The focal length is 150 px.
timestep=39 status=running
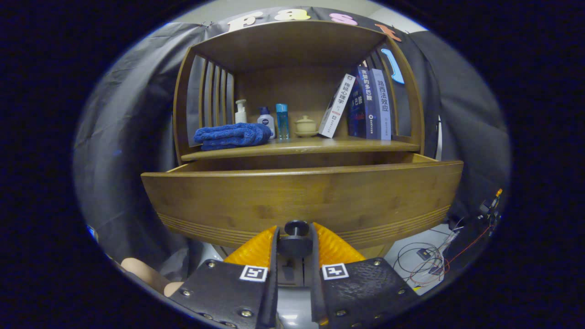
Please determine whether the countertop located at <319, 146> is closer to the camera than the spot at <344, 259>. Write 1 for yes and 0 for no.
0
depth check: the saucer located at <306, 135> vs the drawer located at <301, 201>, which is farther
the saucer
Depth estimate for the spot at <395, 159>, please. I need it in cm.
30.2 centimeters
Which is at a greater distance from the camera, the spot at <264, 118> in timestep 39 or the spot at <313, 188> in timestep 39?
the spot at <264, 118> in timestep 39
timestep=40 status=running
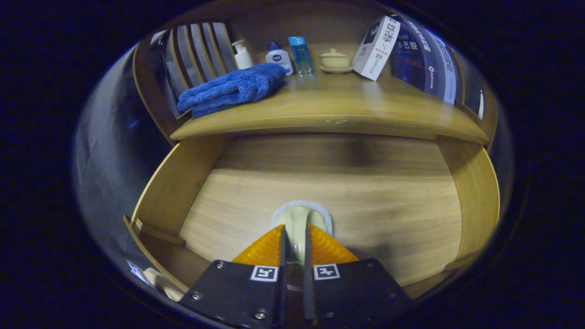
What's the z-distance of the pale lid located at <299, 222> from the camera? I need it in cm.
14.1 centimeters
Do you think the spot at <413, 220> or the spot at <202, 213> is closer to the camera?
the spot at <413, 220>
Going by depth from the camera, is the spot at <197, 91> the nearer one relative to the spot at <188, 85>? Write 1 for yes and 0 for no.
1
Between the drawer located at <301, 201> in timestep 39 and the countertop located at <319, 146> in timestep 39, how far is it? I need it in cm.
13.8 centimeters
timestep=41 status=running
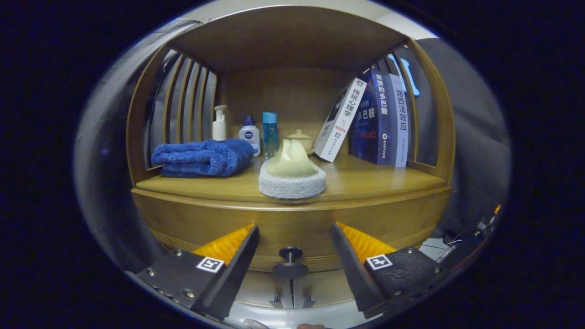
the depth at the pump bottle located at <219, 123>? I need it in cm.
38.4 centimeters
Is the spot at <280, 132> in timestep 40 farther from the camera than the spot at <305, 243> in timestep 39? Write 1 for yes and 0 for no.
1
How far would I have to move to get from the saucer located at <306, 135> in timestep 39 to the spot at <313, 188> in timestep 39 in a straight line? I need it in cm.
37.5 centimeters
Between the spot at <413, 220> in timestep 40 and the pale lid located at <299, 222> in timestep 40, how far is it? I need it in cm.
16.3 centimeters
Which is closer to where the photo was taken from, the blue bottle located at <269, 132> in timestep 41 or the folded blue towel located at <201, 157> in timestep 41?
the folded blue towel
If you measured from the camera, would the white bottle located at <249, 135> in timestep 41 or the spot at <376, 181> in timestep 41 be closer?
the spot at <376, 181> in timestep 41
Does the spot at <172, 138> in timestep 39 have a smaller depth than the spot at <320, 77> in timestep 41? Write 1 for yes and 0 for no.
0
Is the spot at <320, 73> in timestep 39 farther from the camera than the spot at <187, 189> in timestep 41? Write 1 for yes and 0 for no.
1
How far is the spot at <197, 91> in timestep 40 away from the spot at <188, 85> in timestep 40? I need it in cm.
8.8 centimeters
